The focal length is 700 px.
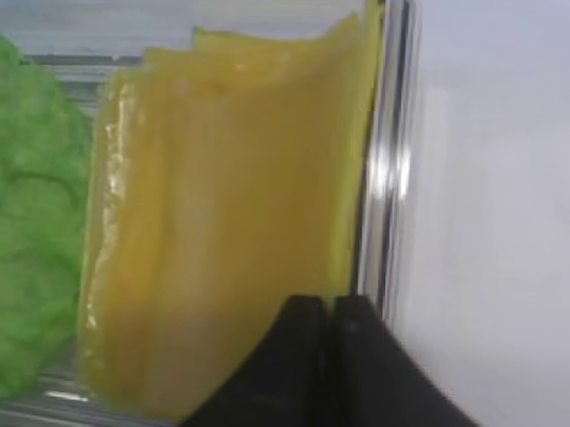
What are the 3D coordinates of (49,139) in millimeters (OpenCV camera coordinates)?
(-68, -22, 211)

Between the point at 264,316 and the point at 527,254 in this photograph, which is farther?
the point at 527,254

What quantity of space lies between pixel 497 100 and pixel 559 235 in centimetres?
4.1

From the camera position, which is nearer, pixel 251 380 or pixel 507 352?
pixel 251 380

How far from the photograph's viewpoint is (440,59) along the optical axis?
0.199 metres

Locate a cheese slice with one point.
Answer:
[354,126]

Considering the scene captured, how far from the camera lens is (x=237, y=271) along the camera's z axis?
172mm

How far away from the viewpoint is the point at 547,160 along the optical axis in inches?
7.38

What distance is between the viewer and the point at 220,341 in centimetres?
17.2

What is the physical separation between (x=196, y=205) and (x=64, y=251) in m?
0.049

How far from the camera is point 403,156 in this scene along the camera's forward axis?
0.198 m

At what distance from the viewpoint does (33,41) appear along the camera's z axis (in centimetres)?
22.8

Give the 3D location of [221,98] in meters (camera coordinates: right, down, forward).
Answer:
(-0.017, -0.030, 0.187)

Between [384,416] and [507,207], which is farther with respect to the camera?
[507,207]

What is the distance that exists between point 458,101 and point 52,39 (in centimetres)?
12.7

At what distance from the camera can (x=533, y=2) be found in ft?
0.630

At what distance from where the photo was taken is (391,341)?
100 mm

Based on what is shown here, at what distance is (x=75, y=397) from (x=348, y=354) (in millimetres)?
137
